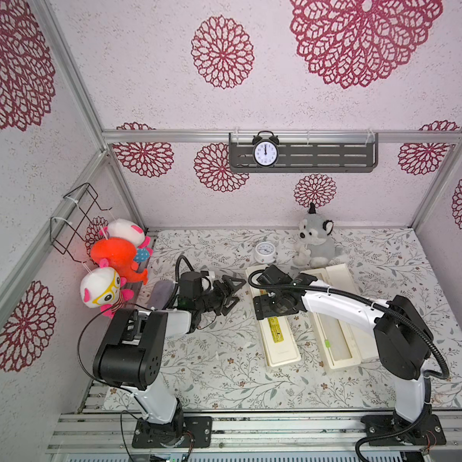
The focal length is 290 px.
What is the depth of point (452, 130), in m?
0.952
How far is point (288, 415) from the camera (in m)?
0.787
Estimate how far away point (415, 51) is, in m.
0.785
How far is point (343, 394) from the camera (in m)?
0.821
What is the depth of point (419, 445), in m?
0.731
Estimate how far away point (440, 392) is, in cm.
82.3
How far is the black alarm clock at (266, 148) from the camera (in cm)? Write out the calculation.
Real size: about 12.3 cm
Edges: (266, 130), (266, 167)
Apparent size = 167 - 130 = 37 px
Distance from the camera = focal length * real size / apparent size = 290 * 12.3 / 37 = 96.4 cm
